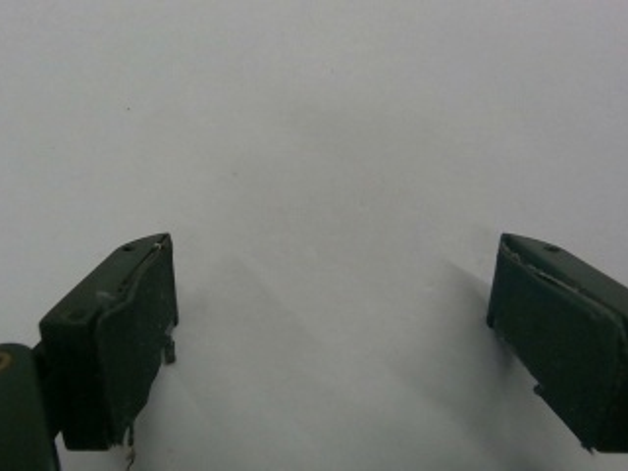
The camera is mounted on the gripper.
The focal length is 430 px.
depth reading for point (346, 297) = 13.5 cm
point (271, 57) camera range = 16.9 cm
range to point (448, 354) = 13.0 cm
point (583, 283) camera distance = 7.8 cm
